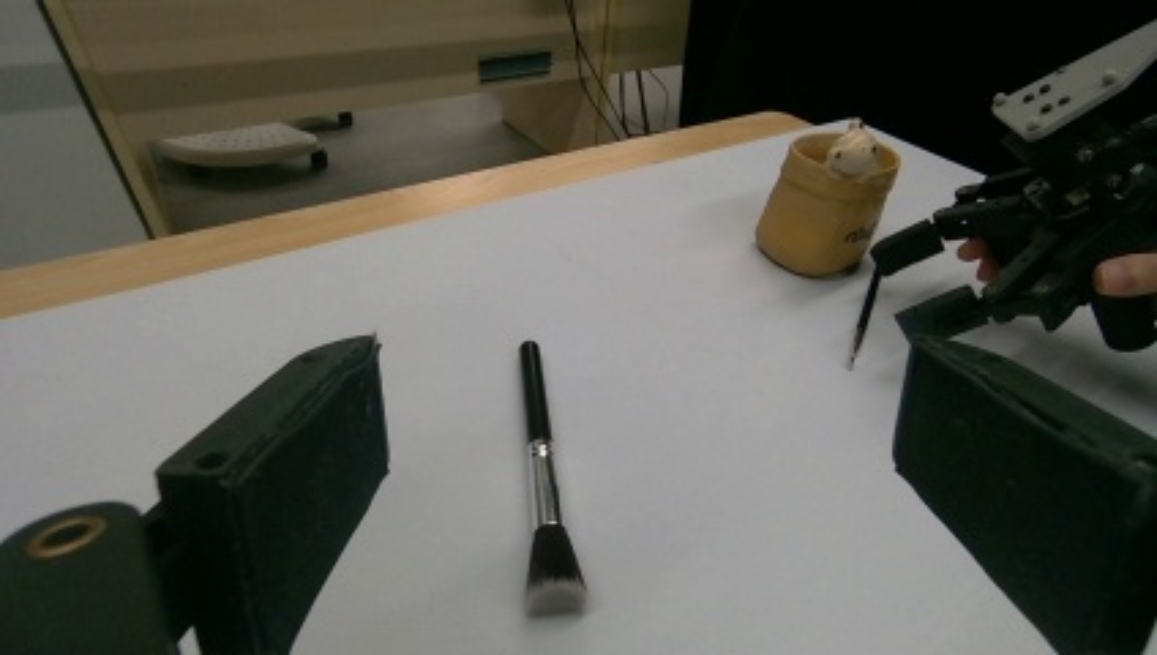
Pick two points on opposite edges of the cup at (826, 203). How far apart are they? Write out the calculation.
Physical size: about 7.4 cm
Opposite edges: (777, 184), (878, 224)
Apparent size = sqrt((878 - 777)^2 + (224 - 184)^2) = 109 px
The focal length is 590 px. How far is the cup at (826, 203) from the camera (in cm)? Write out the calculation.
Distance = focal length * physical size / apparent size = 590 * 7.4 / 109 = 40.1 cm
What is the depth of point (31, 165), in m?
1.09
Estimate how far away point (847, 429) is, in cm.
30.6
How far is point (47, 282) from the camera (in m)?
0.39
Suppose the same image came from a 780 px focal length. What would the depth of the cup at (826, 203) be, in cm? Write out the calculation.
Distance = focal length * physical size / apparent size = 780 * 7.4 / 109 = 53.0 cm
